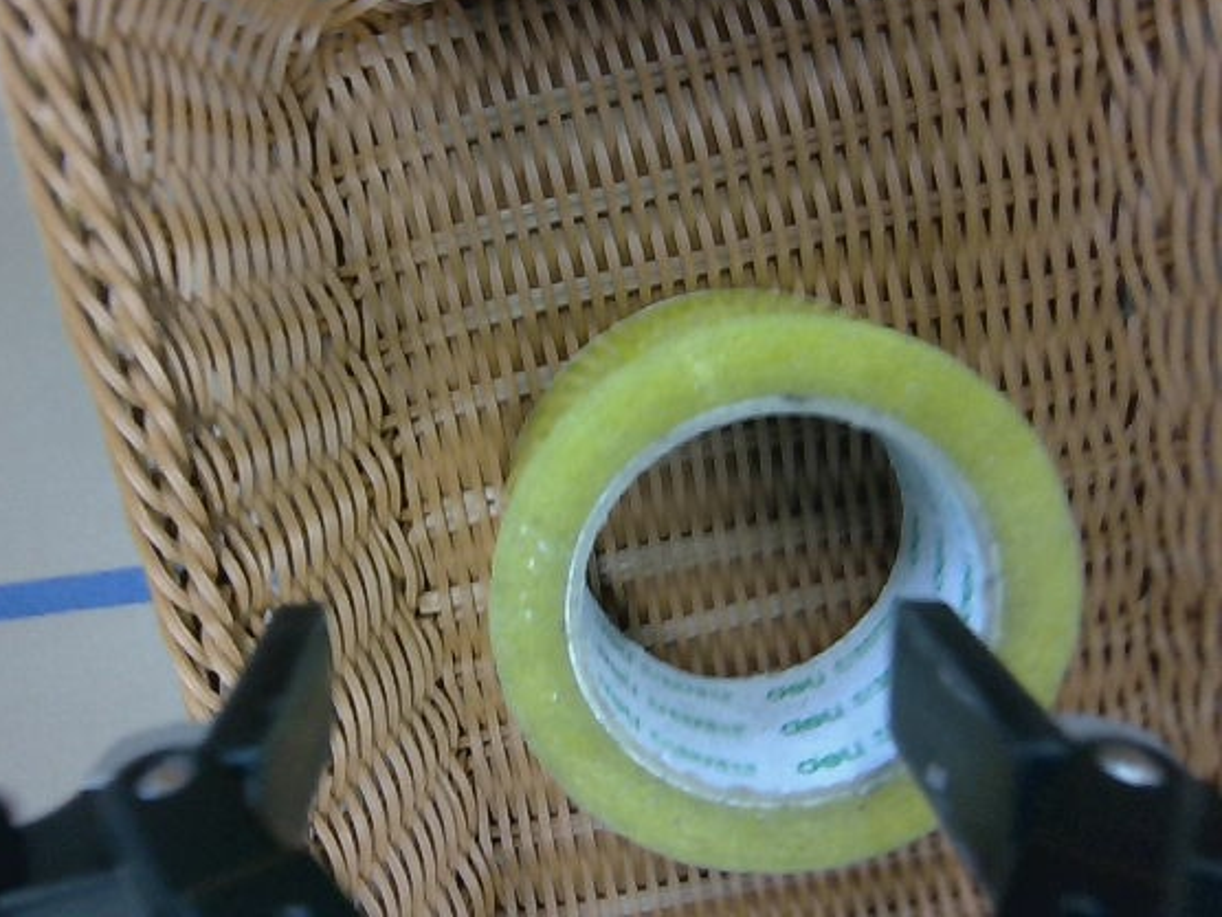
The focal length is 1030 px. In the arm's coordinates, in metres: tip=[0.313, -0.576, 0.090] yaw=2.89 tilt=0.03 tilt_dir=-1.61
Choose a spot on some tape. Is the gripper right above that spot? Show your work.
Tape: at (761, 772)
Where the gripper would land: (604, 571)
Gap right in the picture: about 0.032 m
Gap up in the picture: about -0.048 m
Picture right, in the arm's axes = (cos(yaw), sin(yaw)) = (cos(2.89), sin(2.89)) = (-0.969, 0.249)
Picture up, in the arm's axes = (-sin(yaw), cos(yaw)) = (-0.249, -0.969)
Move = gap right * picture right + gap up * picture up = 0.032 * (-0.969, 0.249) + (-0.048) * (-0.249, -0.969) = (-0.019, 0.054) m
Goal = tip + move = (0.313, -0.576) + (-0.019, 0.054) = (0.294, -0.522) m
Length of the move = sqrt((-0.019)^2 + 0.054^2) = 0.057 m
Lined up (within 0.02 m)? 0.057 >= 0.02, so no
